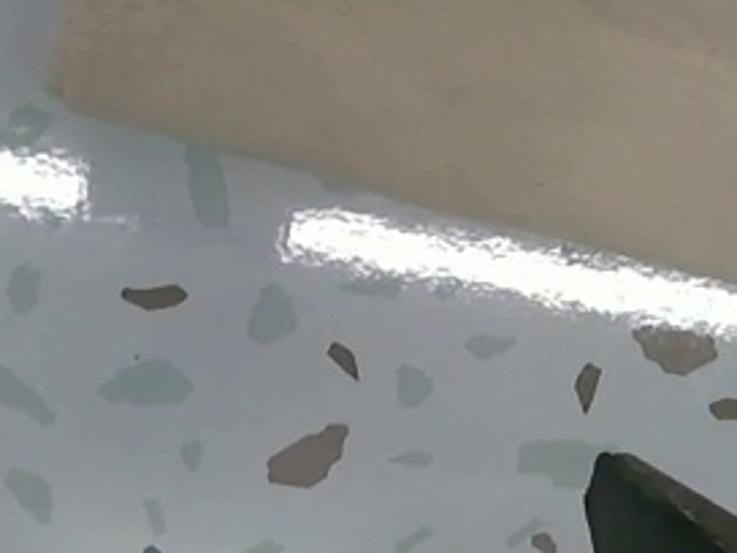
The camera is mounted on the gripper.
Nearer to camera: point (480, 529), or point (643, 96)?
Point (643, 96)
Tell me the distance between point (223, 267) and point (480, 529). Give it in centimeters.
9.3 centimetres
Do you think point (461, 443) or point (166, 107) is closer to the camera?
Point (166, 107)
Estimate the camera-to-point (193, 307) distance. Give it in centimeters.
23.4 centimetres
